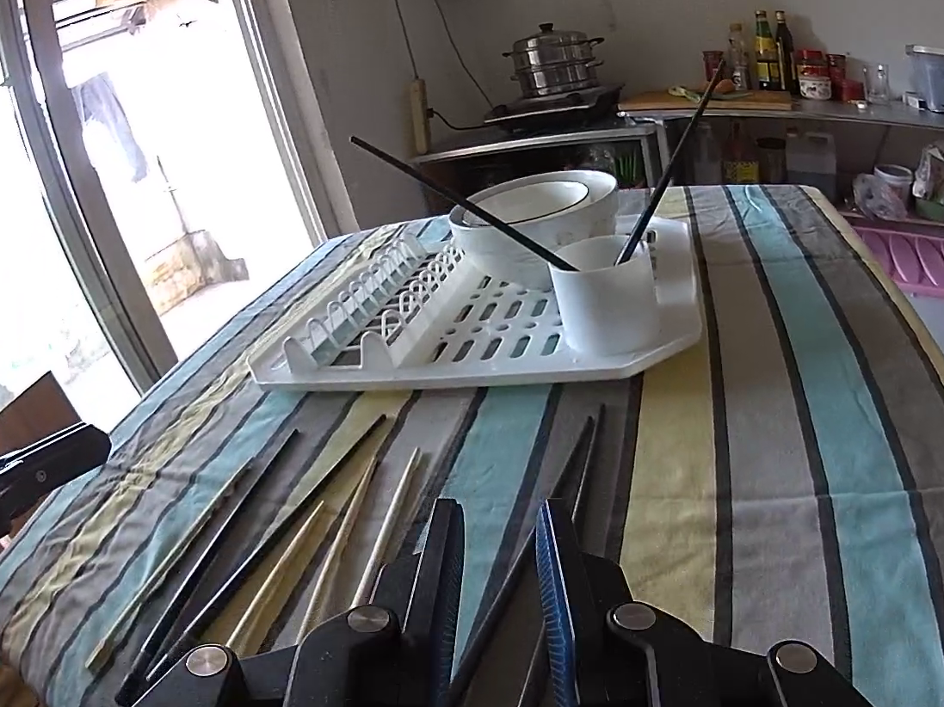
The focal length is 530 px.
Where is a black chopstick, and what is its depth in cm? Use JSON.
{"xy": [539, 250], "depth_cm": 33.5}
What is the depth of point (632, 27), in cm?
137.4
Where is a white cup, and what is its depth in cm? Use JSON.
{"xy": [607, 301], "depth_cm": 32.1}
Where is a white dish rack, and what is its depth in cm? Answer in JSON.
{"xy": [420, 321], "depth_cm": 44.3}
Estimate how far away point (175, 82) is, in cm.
230.1
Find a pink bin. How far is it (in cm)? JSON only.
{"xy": [940, 273], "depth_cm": 98.5}
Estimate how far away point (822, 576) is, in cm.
18.7
